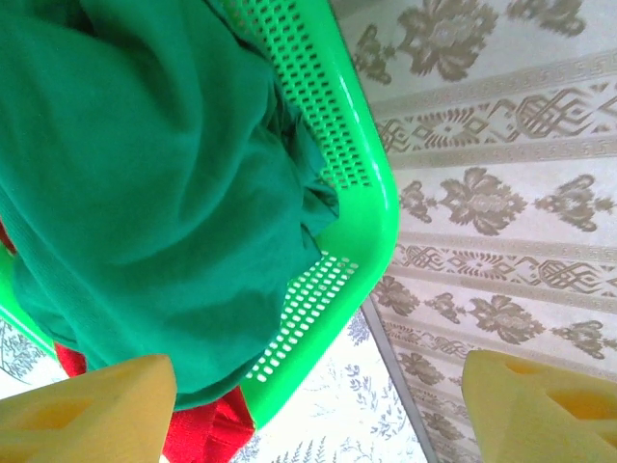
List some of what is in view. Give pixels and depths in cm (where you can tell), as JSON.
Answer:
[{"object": "bright green basket", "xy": [371, 184], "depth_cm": 33.4}, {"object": "red t-shirt", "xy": [203, 435], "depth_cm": 18.8}, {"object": "dark green t-shirt", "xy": [146, 193]}]

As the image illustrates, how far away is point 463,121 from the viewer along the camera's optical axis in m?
0.294

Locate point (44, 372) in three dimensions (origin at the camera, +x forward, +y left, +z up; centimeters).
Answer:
(25.3, 18.2, -9.6)

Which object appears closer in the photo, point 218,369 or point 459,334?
point 218,369

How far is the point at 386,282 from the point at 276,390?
25.2 cm

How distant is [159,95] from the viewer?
16.6cm

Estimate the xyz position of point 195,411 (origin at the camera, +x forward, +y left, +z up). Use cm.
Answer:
(18.8, 5.9, -9.1)

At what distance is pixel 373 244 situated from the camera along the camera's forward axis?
33.6 centimetres

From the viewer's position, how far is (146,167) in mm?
156

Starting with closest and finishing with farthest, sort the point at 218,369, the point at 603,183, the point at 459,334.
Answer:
1. the point at 218,369
2. the point at 603,183
3. the point at 459,334

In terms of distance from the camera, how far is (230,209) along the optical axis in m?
0.196

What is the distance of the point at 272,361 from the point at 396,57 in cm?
25.6

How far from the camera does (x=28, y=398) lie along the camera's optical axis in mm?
70

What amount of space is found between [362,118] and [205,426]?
242mm

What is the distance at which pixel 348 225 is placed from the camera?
350 millimetres

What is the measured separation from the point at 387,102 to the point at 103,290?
0.272m

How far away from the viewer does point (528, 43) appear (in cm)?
23.6
